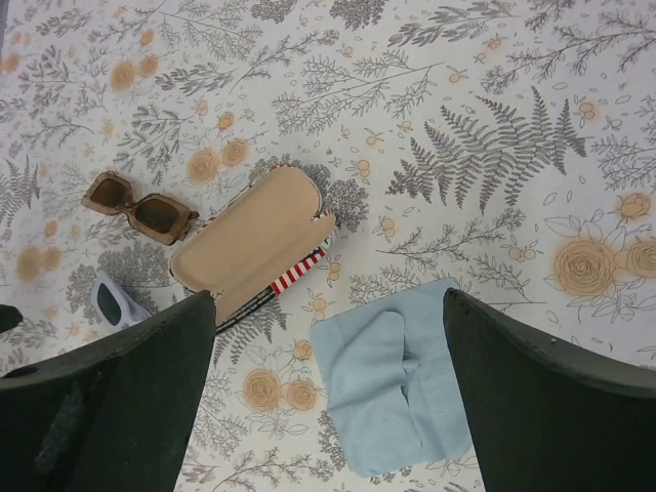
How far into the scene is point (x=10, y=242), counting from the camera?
Around 52 centimeters.
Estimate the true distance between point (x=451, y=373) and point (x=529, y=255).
Around 11 centimeters.
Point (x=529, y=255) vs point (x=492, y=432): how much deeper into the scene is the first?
Around 20 centimeters.
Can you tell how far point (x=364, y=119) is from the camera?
Around 37 centimeters.
